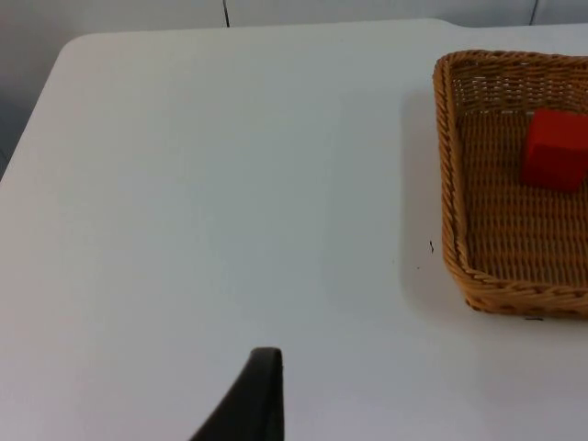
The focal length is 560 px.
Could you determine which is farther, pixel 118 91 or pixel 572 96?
pixel 118 91

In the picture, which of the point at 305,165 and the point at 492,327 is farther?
the point at 305,165

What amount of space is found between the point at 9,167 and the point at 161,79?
19.7 centimetres

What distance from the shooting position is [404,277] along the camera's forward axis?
1.550 ft

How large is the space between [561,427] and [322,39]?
51.6cm

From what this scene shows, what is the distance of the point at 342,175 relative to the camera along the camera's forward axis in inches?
21.81

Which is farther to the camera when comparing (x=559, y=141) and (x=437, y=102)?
(x=437, y=102)

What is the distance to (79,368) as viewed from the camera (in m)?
0.429

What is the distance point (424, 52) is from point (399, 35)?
0.048m

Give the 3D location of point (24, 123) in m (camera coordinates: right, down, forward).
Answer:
(-0.407, -0.160, 0.848)

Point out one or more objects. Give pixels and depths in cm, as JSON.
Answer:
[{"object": "cube", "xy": [556, 149], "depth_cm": 47.1}, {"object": "basket", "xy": [446, 166], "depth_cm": 46.3}]

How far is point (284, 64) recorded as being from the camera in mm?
679

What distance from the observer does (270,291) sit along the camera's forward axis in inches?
18.42

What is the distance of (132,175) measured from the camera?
0.564m

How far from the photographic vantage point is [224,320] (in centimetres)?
45.2

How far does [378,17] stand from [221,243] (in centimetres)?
40.2

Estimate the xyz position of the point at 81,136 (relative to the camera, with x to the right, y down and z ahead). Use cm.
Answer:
(-23.0, -10.0, 60.5)

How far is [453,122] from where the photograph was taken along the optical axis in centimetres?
49.6
